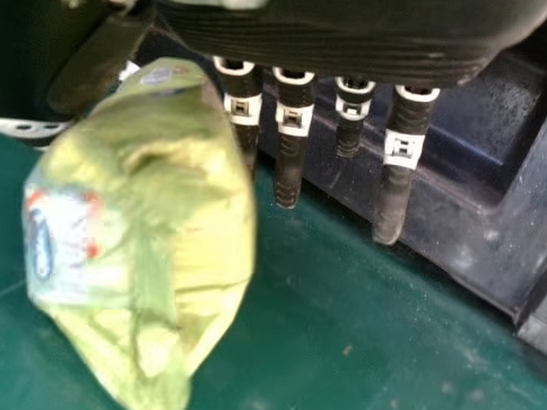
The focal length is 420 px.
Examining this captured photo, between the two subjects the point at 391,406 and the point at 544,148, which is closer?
the point at 391,406

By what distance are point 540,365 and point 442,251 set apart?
2.84 inches

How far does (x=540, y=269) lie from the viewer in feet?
0.543

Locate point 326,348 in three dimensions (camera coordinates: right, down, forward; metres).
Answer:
(0.015, 0.042, 0.119)

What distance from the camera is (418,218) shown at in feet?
0.652

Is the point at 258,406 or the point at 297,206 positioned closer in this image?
the point at 258,406

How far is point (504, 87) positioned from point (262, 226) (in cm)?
39.4

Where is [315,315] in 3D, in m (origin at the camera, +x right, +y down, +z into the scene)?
(0.013, 0.036, 0.134)

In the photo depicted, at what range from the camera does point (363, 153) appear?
0.216 m

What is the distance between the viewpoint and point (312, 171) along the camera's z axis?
0.234 metres

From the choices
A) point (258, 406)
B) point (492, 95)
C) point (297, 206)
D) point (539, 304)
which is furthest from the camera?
point (492, 95)

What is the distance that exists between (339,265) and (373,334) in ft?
0.144

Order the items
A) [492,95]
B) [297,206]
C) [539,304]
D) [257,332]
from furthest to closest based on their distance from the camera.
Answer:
[492,95]
[297,206]
[539,304]
[257,332]

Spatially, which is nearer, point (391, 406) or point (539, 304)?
point (391, 406)

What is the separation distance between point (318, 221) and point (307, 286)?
6.5 cm

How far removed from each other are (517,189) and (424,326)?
79mm

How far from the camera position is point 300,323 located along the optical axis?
126mm

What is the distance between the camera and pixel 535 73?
40.5 cm

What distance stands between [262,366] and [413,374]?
51 millimetres

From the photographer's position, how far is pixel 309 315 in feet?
0.433

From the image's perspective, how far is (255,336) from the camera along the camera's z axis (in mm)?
112

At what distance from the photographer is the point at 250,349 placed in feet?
0.350

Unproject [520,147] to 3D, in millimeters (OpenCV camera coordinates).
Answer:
(276, -63, 418)
